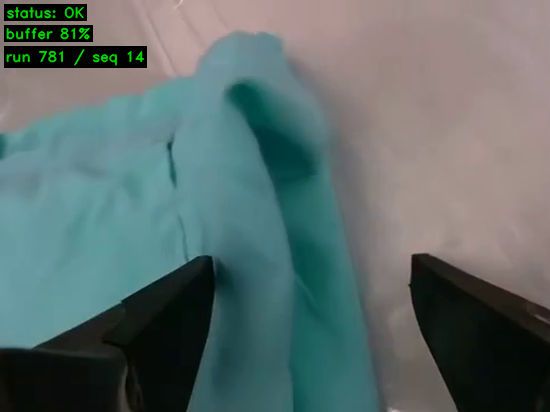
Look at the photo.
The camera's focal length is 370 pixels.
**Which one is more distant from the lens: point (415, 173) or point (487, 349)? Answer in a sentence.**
Of point (415, 173) and point (487, 349), the more distant from the viewpoint is point (415, 173).

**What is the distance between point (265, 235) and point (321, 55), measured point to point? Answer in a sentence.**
A string stretched from point (265, 235) to point (321, 55) would measure 76mm.

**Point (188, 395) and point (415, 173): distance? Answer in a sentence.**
The vector from point (188, 395) to point (415, 173) has a length of 90mm.

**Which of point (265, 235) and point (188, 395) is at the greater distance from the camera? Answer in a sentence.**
Of the two, point (265, 235) and point (188, 395), the farther is point (265, 235).

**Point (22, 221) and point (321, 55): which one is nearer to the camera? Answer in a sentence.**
Of point (22, 221) and point (321, 55), the shallower in depth is point (321, 55).

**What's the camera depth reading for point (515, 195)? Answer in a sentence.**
By my estimate, point (515, 195) is 103mm from the camera.

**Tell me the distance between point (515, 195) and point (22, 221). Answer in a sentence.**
The direct distance between point (515, 195) and point (22, 221) works out to 192mm.

